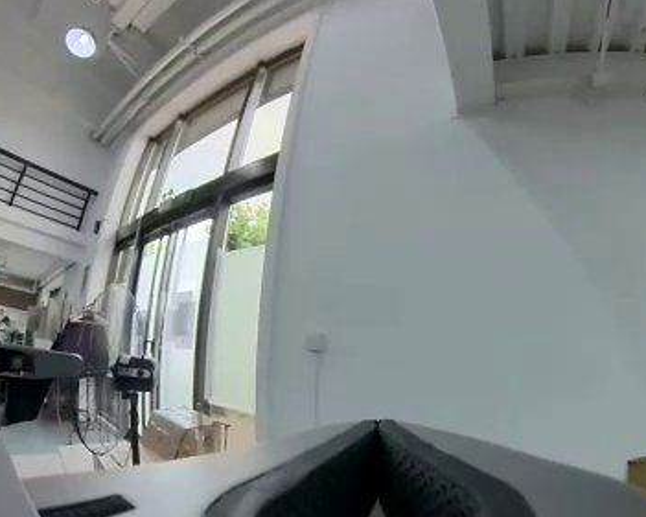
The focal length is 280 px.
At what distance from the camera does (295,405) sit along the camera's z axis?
131.6 cm

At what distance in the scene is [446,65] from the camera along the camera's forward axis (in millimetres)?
1476

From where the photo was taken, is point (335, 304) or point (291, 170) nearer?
point (335, 304)

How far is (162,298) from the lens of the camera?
113.35 inches

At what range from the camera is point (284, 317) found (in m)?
1.511

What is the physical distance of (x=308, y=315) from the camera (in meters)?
1.430

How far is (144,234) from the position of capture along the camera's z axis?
3495 mm

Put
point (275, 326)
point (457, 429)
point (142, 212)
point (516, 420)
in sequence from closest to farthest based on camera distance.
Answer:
point (516, 420)
point (457, 429)
point (275, 326)
point (142, 212)

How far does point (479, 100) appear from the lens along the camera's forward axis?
1.206m

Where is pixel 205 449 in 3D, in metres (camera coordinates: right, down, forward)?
(-0.831, 1.228, 1.596)

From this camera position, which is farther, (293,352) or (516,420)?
(293,352)

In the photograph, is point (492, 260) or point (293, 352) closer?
point (492, 260)

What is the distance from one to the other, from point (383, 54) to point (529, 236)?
5.545 ft

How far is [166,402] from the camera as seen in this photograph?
2.448 meters

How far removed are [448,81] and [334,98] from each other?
0.797m

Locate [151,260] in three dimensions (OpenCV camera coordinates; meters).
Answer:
(-2.078, -0.006, 3.263)

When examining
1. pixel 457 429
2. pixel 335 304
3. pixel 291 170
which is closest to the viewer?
pixel 457 429

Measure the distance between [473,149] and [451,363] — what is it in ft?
3.365

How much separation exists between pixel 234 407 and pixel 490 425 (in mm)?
1795

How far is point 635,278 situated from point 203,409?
286.6cm

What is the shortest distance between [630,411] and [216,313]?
272.3cm

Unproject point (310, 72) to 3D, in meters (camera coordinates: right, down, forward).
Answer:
(-0.158, -1.558, 2.180)

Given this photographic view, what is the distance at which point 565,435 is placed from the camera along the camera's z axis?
664 millimetres
